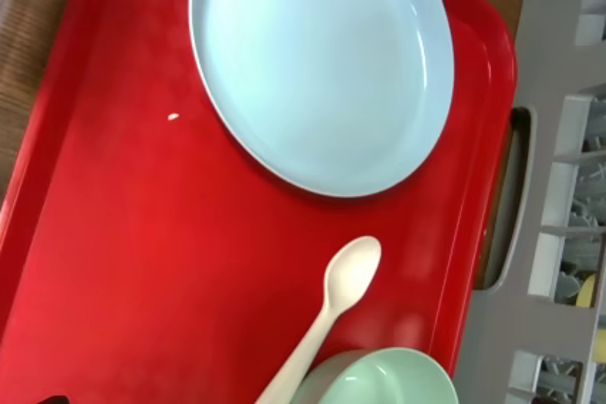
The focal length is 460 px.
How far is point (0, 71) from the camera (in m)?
0.219
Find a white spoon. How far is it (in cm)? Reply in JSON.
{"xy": [354, 262], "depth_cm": 30.0}
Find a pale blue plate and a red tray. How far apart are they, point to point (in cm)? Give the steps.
Pale blue plate: at (326, 70), depth: about 29.7 cm
Red tray: at (150, 293), depth: about 25.2 cm
Gap in the image plane: about 17.1 cm
Depth gap = 29.7 - 25.2 = 4.5 cm
Distance = sqrt(gap in the image plane^2 + depth gap^2) = sqrt(17.1^2 + 4.5^2) = 17.7 cm
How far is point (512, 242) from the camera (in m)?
0.338
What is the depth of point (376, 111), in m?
0.315
